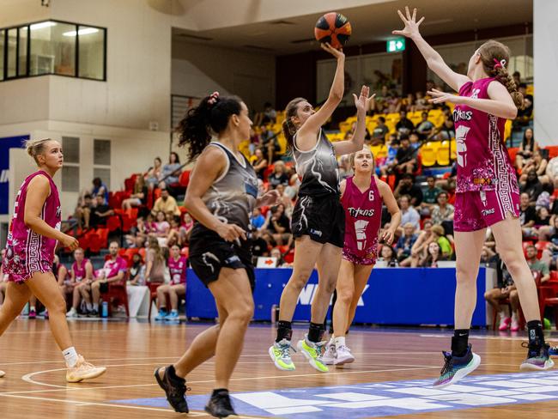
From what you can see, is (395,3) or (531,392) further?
(395,3)

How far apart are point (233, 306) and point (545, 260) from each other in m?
10.7

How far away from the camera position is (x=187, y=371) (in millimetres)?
5418

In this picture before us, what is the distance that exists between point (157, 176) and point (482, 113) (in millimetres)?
19806

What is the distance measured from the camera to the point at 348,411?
17.6 feet

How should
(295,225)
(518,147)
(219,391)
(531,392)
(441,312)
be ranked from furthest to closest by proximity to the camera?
(518,147) > (441,312) > (295,225) > (531,392) > (219,391)

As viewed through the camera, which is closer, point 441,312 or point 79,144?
point 441,312

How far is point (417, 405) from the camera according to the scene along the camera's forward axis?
5602 mm

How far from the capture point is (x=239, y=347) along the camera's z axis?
5.11m

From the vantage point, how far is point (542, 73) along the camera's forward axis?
69.5 feet

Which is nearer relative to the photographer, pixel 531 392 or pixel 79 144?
pixel 531 392

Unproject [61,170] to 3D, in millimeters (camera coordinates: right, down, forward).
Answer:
(-5904, -1060, 26703)

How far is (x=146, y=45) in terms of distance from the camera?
28375 millimetres

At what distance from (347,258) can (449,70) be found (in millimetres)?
2217

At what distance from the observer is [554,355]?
30.0ft

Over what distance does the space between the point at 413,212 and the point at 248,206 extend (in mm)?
12956

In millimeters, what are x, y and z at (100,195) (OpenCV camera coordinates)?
(-4620, -366, 25406)

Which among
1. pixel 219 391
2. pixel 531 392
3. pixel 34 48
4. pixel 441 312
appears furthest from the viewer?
pixel 34 48

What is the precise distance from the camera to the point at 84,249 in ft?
78.1

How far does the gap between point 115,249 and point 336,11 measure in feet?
30.7

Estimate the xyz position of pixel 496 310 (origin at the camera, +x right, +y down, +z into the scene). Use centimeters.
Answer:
(331, 154, 1499)

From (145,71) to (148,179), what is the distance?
411 cm

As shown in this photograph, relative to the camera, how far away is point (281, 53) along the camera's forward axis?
33.0 m
